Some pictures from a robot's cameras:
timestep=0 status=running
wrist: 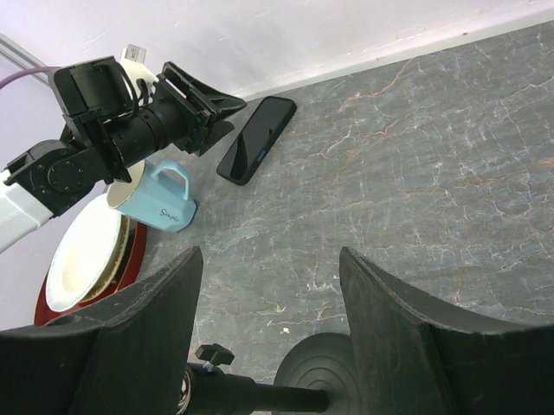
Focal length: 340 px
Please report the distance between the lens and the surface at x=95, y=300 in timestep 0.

Its depth is about 54.0 cm.

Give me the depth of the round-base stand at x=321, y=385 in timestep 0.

About 28.4 cm.

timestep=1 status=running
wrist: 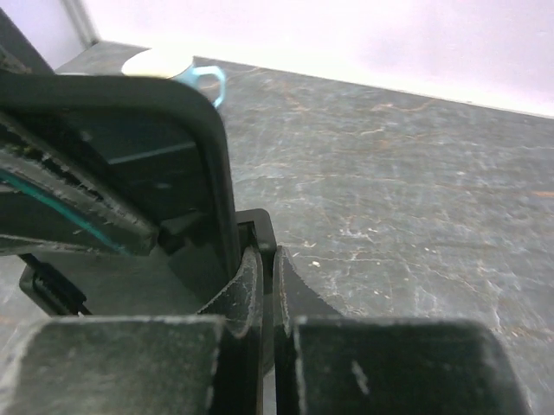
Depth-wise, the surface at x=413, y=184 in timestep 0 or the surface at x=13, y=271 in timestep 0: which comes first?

The closer one is the surface at x=413, y=184 in timestep 0.

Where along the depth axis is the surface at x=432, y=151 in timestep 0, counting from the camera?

34.3 cm.

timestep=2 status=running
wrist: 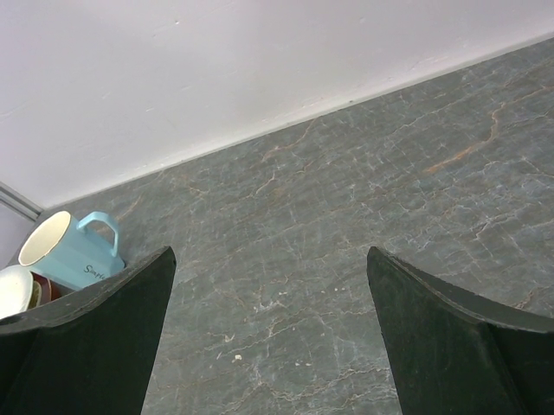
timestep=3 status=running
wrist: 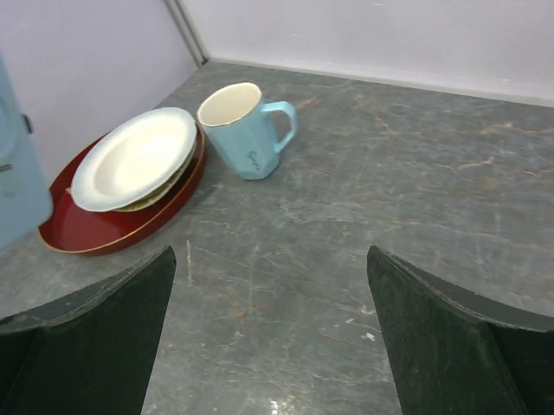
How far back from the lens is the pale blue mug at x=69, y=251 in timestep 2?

42.0 cm.

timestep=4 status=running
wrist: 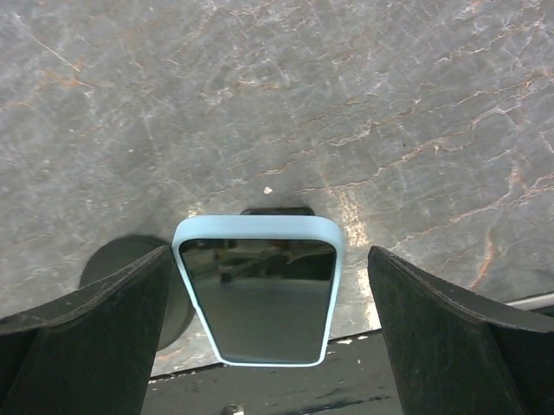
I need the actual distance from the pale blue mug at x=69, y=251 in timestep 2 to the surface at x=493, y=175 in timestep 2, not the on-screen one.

They're about 48.8 cm apart.

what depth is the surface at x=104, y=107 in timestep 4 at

About 32.2 cm.

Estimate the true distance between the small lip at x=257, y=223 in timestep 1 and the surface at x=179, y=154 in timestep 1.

Just about 6.9 cm.

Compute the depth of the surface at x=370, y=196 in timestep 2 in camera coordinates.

Its depth is about 38.1 cm.

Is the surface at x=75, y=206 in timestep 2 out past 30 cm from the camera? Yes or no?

Yes.

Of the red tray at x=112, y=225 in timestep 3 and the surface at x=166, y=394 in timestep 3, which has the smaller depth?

Going with the surface at x=166, y=394 in timestep 3.

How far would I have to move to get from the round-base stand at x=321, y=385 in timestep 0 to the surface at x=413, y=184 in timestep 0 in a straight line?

The distance is about 20.8 cm.

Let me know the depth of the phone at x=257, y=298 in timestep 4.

17.5 cm.

